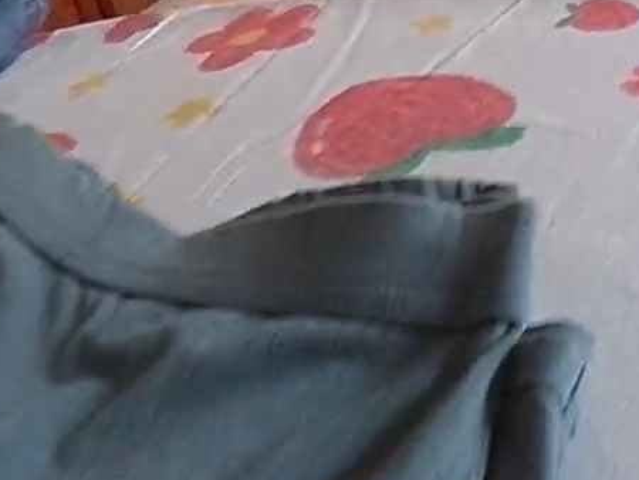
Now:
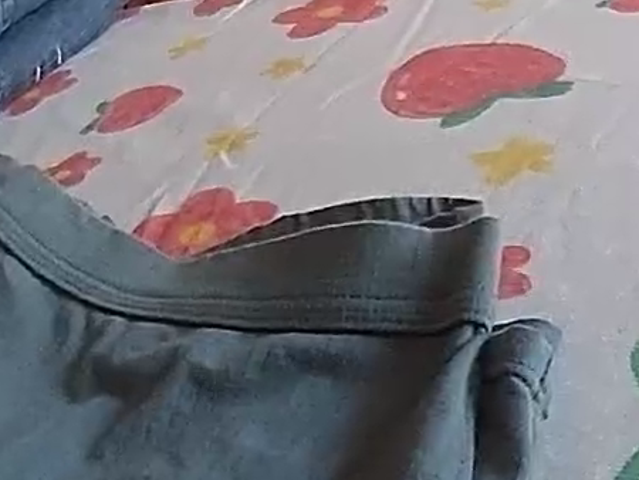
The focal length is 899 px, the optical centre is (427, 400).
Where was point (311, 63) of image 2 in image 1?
[219, 105]
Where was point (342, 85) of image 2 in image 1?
[249, 136]
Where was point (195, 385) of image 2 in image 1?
moved
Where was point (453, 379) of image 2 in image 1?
moved
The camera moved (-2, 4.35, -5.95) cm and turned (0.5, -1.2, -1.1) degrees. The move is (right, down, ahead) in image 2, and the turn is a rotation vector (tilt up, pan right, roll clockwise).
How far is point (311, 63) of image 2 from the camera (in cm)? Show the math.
In image 1: (219, 105)
Lens distortion: too large to triangulate
Depth ≈ 41.2 cm
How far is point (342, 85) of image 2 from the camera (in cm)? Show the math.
In image 1: (249, 136)
Lens distortion: too large to triangulate
Depth ≈ 38.6 cm
